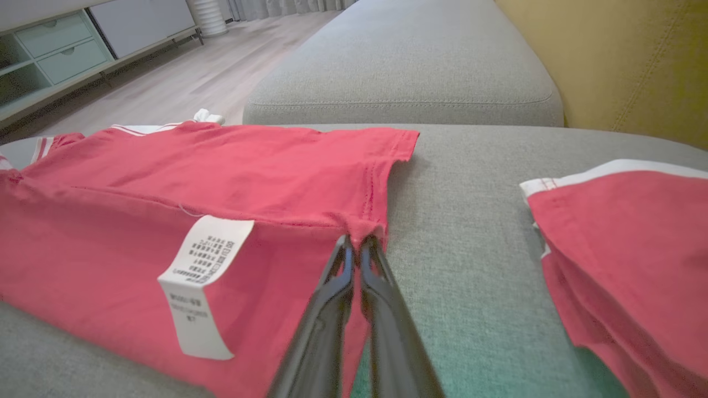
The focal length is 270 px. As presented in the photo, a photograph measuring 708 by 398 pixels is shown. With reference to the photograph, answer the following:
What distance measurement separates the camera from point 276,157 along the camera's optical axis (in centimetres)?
24.3

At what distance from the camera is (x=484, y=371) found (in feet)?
0.376

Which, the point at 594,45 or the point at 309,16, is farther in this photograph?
the point at 309,16

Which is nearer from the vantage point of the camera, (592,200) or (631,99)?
(592,200)

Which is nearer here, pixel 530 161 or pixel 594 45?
pixel 530 161

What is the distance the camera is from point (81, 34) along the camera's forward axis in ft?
5.129

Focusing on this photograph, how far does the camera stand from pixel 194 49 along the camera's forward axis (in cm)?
239.5

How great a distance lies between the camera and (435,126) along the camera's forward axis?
294 mm

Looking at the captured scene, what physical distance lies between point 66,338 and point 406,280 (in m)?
0.189

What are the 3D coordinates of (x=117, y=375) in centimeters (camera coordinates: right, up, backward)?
(-11.4, -7.4, -12.5)

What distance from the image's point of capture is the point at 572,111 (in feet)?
1.310

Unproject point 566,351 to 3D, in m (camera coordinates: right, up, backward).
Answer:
(0.093, -0.058, -0.116)

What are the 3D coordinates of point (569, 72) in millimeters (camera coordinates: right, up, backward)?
(337, 233, -411)

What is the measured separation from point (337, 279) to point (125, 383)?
0.125m

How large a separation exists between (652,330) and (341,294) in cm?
9.6

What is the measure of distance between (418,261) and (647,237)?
99mm

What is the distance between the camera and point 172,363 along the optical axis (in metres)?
0.123

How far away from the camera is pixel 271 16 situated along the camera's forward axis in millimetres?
3133

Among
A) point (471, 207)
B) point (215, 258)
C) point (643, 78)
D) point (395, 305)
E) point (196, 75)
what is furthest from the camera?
point (196, 75)

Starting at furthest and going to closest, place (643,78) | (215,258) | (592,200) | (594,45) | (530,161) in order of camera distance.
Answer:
(594,45), (643,78), (530,161), (592,200), (215,258)

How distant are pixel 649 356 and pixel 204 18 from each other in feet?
11.590

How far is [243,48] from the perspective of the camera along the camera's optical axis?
218.9cm

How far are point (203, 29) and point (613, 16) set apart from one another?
3.346 meters
